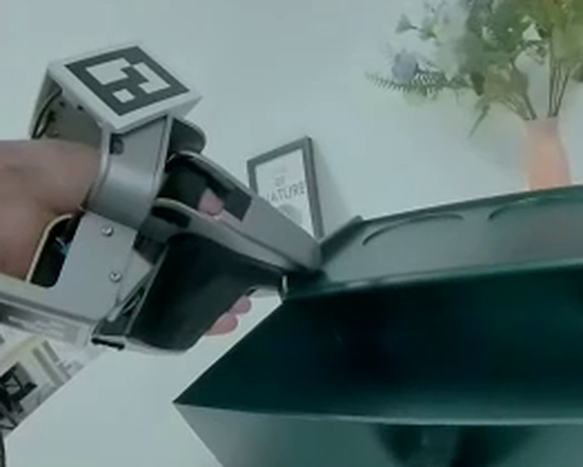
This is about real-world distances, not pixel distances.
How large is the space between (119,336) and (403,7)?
0.55 m

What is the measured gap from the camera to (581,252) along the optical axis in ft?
0.39

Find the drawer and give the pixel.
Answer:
(497, 345)

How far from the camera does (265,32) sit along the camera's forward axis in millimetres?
622

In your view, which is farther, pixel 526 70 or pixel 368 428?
pixel 526 70

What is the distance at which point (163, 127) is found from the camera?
18.1 centimetres

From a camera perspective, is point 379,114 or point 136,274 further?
point 379,114

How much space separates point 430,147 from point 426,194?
0.08m

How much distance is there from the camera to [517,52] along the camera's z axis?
286mm

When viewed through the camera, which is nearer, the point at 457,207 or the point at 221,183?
the point at 221,183

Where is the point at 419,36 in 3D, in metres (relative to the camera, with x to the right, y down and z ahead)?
(0.146, -0.266, 0.409)

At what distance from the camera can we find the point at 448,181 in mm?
512

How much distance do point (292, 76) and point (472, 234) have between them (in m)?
0.52

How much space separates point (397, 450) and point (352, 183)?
0.55 metres

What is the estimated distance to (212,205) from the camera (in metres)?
0.20

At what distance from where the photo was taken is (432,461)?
9.0 cm

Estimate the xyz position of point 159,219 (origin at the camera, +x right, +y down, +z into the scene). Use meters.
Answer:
(-0.070, -0.009, 0.190)

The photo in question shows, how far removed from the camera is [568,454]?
0.211ft
